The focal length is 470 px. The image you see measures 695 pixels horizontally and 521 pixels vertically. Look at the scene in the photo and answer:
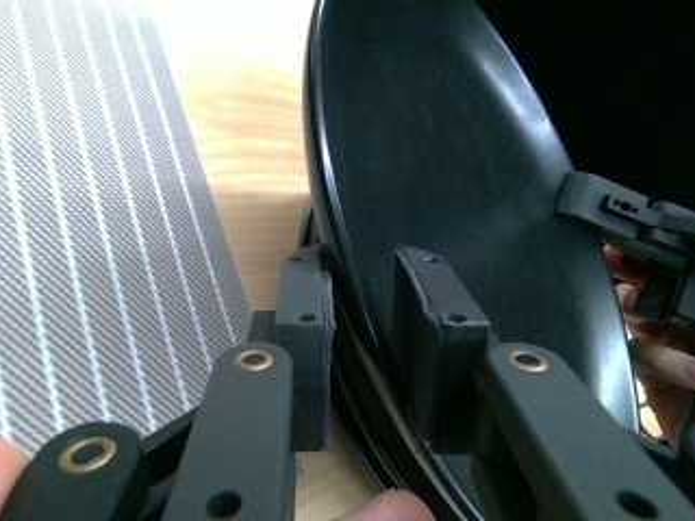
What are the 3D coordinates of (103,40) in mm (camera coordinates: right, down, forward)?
(-109, -98, 202)

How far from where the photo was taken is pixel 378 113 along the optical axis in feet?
0.582

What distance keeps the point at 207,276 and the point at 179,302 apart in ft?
0.058

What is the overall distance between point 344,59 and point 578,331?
0.155 m

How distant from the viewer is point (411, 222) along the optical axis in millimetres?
172

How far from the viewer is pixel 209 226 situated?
7.75 inches

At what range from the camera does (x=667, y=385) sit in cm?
25.0

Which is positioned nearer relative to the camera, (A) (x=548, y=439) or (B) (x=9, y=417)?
(A) (x=548, y=439)

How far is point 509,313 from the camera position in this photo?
195 millimetres

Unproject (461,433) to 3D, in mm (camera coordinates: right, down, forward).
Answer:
(19, 30, 82)

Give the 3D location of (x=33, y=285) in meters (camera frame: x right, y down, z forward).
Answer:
(-0.097, 0.008, 0.140)

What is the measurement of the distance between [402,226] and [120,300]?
0.331 feet

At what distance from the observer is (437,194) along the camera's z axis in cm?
19.0

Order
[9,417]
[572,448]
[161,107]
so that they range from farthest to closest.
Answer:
[161,107] → [9,417] → [572,448]

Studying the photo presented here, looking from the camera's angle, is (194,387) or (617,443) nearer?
(617,443)

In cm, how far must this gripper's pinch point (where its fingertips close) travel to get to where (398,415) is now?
3.3

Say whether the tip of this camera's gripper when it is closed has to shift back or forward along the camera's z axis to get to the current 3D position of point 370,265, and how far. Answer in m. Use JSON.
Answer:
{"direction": "forward", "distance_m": 0.023}

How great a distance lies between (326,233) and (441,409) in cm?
4.1

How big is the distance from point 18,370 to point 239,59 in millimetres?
202

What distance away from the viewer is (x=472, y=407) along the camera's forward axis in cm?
7.9

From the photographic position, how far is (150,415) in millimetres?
147

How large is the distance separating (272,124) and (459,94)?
0.101m

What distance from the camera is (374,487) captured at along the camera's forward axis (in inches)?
7.78

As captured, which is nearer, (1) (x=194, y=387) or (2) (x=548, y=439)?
(2) (x=548, y=439)

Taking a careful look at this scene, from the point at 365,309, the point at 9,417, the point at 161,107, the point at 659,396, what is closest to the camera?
the point at 365,309

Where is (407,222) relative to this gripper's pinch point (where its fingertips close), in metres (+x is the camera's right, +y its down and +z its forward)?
(0.018, -0.021, 0.056)

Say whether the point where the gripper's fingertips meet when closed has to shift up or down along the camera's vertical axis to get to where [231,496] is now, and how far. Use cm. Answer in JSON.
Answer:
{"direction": "down", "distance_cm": 1.7}
